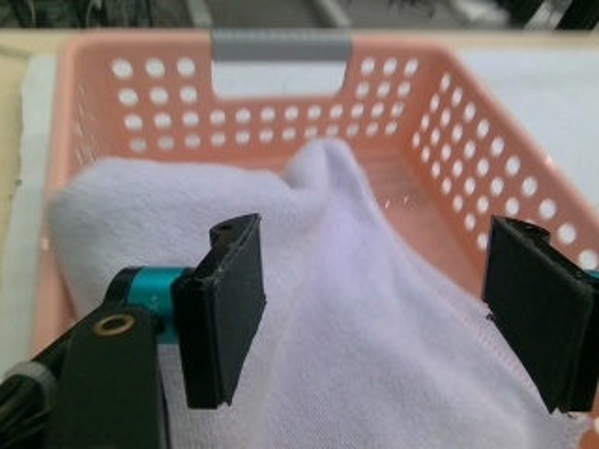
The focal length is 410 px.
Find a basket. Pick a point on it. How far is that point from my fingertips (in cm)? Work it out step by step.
Where the fingertips would meet: pixel (370, 251), depth ≈ 11.4 cm
Basket: pixel (457, 169), depth ≈ 25.6 cm
Forward = object depth - fingertip depth = 25.6 - 11.4 = 14.2 cm
Right of the fingertips ≈ 6.7 cm
Down from the fingertips ≈ -4.2 cm
Total distance = sqrt(forward^2 + right^2 + down^2) = sqrt(14.2^2 + 6.7^2 + (-4.2)^2) = 16.3 cm
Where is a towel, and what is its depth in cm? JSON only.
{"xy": [382, 369], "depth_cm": 19.0}
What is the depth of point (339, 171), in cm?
24.5
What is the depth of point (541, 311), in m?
0.08
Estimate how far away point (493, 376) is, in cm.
20.0
